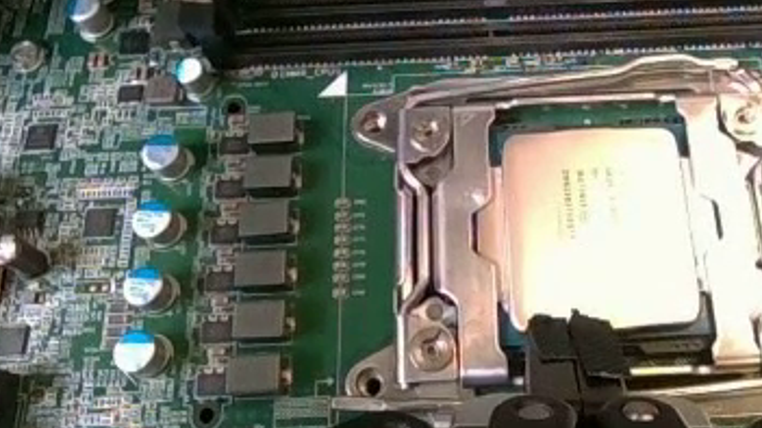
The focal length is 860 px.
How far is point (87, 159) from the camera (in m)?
0.19
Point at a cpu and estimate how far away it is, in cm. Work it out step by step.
Pixel: (593, 222)
Edges: (495, 232), (690, 225)
Span in the image = sqrt((690 - 495)^2 + (232 - 225)^2) = 195 px
Actual span: about 4.1 cm
Depth = focal length * actual span / span in the image = 860 * 4.1 / 195 = 18.1 cm
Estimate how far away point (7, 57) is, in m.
0.20
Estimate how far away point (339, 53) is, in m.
0.20
